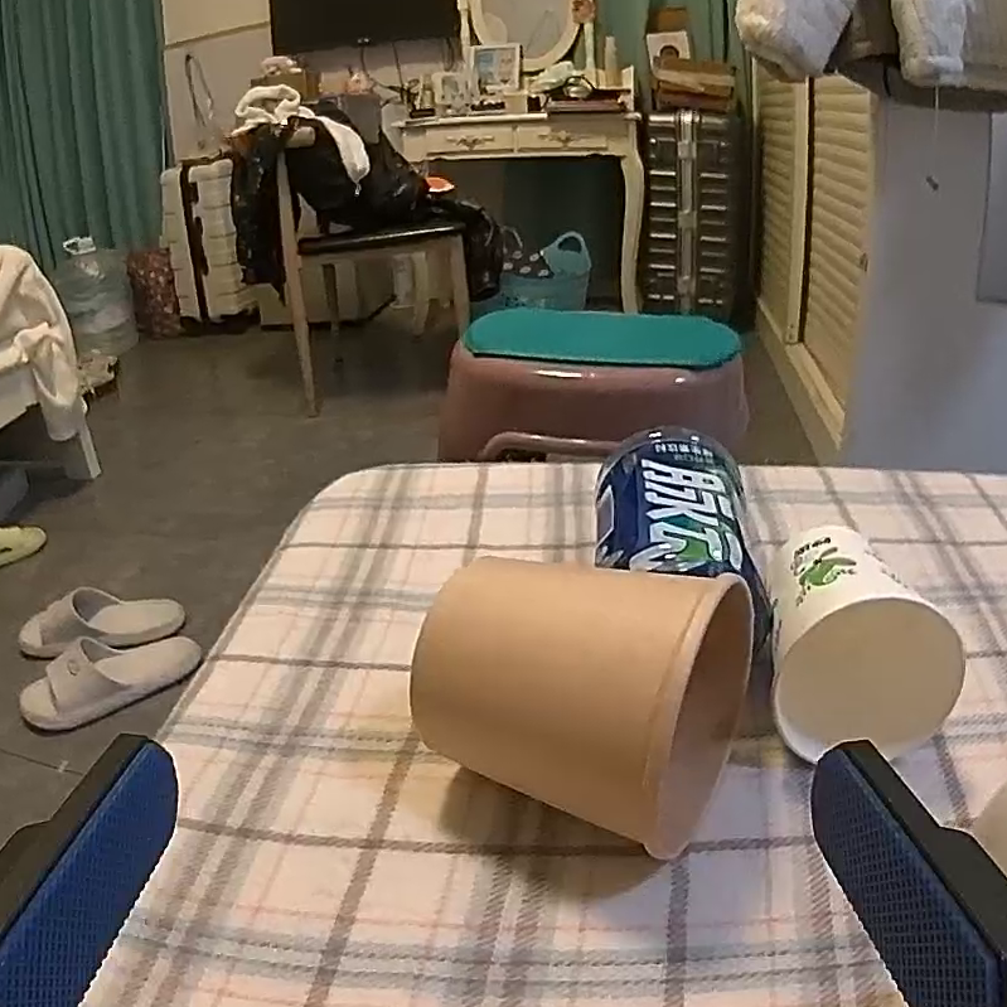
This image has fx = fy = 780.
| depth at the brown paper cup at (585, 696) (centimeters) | 20.5 |
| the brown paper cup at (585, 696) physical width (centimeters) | 7.4 |
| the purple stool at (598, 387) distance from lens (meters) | 0.770 |
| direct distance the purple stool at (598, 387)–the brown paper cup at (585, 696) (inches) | 23.6 |
